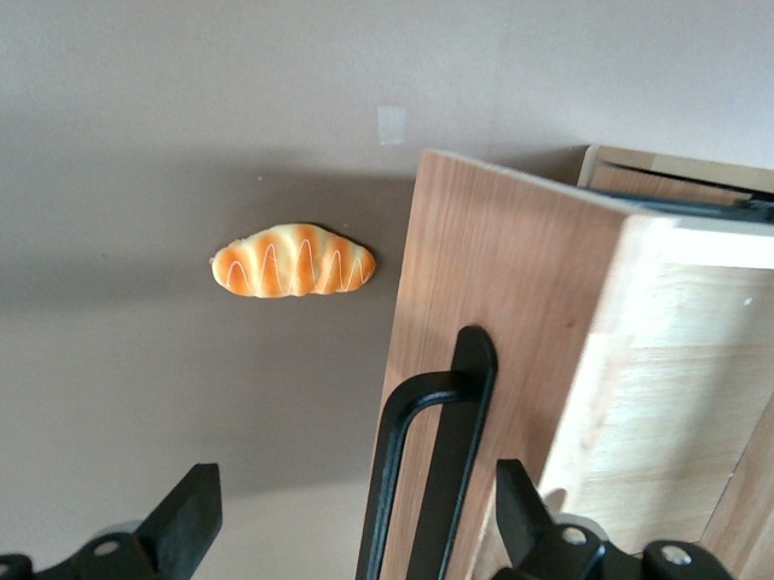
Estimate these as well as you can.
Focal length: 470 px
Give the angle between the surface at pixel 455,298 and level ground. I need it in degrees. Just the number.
90
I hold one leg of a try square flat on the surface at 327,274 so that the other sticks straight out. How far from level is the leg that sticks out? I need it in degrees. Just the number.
82
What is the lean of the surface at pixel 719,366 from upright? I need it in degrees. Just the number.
89
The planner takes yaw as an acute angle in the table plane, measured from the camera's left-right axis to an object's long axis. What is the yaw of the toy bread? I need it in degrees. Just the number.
5
